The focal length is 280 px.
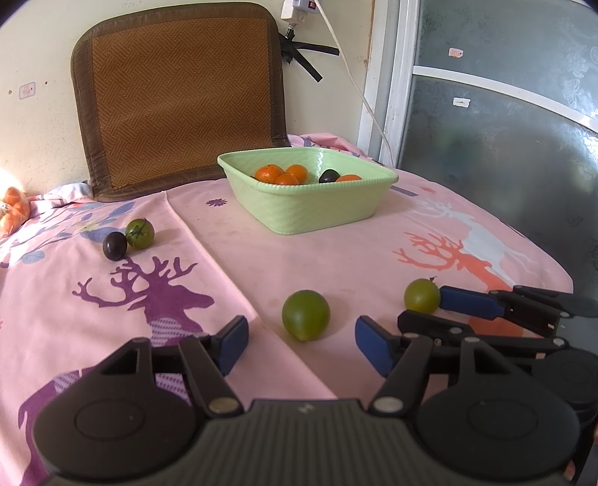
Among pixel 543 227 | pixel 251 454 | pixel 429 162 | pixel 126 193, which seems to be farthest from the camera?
pixel 429 162

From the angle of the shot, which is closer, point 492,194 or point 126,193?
point 126,193

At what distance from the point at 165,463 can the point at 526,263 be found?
15.51 inches

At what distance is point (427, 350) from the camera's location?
0.086m

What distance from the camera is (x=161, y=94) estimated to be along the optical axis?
0.357 meters

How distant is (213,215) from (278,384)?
21.0 centimetres

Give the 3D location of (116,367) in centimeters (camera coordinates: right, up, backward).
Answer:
(-5.9, -3.4, -6.6)

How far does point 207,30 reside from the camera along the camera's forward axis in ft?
1.097

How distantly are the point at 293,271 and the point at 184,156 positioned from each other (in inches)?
13.88

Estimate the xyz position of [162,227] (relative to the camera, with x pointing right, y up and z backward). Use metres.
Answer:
(-0.147, 0.031, -0.257)

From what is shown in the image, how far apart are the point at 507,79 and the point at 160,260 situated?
0.632 metres

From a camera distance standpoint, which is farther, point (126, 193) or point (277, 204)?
point (126, 193)

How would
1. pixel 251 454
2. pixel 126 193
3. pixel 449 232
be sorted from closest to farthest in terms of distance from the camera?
pixel 251 454 < pixel 449 232 < pixel 126 193

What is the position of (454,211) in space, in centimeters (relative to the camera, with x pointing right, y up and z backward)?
(22.4, 6.9, -37.5)

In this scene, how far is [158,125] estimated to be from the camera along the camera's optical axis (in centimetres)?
38.1

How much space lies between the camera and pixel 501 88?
36.6 centimetres

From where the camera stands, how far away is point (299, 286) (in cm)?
20.1

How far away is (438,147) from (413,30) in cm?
29.8

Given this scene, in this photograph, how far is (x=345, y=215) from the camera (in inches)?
11.05

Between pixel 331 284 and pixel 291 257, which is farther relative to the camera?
pixel 291 257

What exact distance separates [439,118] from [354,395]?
0.604 metres

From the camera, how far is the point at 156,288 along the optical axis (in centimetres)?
18.2

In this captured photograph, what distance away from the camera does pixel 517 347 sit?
0.320 ft
